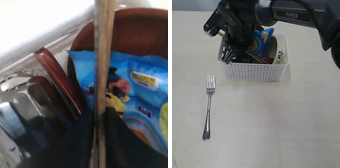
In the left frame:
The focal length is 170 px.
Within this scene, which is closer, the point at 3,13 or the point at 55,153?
the point at 55,153

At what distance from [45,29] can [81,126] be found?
0.114 m

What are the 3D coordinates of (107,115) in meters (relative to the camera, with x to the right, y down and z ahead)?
(0.014, 0.019, 0.104)

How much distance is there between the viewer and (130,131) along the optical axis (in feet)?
0.279

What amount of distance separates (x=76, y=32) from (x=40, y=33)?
35 mm

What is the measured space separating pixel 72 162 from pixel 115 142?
0.083ft

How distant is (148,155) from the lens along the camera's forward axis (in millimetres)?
63

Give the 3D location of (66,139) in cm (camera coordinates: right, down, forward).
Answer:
(-0.8, 2.4, 7.7)

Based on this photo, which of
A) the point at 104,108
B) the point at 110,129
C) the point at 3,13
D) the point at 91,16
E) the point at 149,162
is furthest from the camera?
the point at 91,16

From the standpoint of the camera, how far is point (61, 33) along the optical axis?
0.571 feet

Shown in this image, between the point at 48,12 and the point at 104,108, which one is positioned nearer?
the point at 104,108

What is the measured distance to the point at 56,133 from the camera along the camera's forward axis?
4.73 inches

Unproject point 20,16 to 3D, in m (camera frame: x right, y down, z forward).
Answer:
(-0.058, -0.063, 0.161)

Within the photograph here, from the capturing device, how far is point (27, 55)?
16.8 centimetres

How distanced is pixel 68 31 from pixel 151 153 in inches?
5.60

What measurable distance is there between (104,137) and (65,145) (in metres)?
0.048

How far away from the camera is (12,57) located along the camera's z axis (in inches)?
6.48

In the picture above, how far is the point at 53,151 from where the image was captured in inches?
2.61

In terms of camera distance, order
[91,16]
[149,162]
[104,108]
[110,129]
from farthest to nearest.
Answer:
[91,16], [104,108], [110,129], [149,162]

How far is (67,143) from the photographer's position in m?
0.073

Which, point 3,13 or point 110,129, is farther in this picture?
point 3,13

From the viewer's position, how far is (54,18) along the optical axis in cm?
17.0

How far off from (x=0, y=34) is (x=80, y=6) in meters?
0.081
